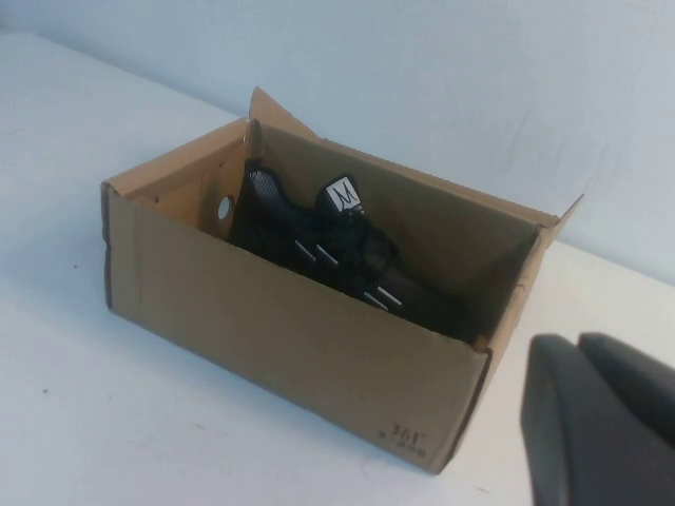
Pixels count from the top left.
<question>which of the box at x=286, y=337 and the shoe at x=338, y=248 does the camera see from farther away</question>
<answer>The shoe</answer>
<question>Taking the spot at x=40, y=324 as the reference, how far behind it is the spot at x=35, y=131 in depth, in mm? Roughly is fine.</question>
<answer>Approximately 274 millimeters</answer>
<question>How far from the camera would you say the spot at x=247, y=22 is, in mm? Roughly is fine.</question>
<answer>Approximately 897 millimeters</answer>
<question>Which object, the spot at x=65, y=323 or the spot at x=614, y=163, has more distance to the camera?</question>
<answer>The spot at x=614, y=163</answer>
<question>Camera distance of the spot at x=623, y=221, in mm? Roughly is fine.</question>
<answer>Approximately 779 millimeters</answer>
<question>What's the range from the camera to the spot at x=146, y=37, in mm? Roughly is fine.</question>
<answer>Approximately 996 millimeters</answer>
